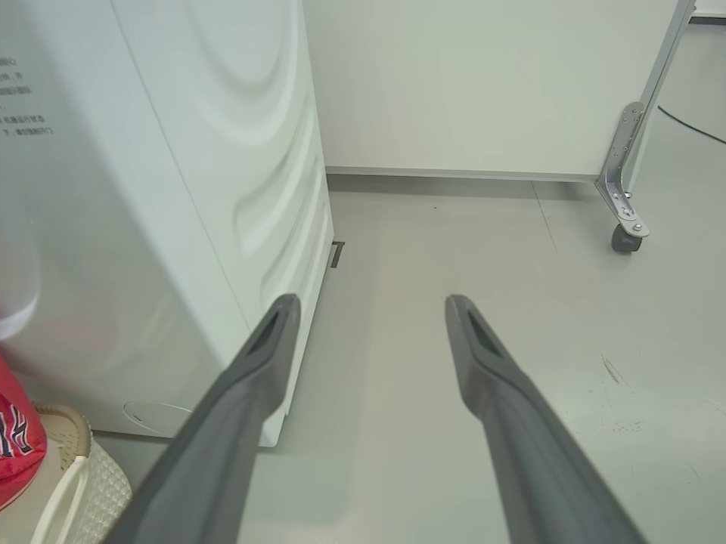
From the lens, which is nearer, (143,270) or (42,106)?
(42,106)

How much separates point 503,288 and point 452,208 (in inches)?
10.74

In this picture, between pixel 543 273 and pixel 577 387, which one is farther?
pixel 543 273

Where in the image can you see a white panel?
(479, 82)

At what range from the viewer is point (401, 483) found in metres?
0.446

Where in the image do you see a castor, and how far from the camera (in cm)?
(621, 239), 73.7 cm

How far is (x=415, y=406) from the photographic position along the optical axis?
1.719 feet

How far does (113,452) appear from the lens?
476 millimetres

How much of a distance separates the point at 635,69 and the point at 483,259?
0.418m

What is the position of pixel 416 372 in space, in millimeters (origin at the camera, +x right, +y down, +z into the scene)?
(80, 153, 565)

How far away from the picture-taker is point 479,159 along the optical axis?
0.822 metres

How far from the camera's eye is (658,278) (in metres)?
0.701

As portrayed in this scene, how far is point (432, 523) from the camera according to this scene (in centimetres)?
41.1

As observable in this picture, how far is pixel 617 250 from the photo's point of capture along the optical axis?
0.759 m

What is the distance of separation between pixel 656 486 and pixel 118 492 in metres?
0.633

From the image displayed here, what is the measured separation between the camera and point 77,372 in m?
0.352

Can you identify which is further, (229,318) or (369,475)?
(369,475)

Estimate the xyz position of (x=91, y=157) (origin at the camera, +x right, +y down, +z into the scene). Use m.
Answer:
(-0.141, -0.060, 0.193)

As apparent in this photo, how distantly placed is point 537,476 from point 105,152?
23.2cm
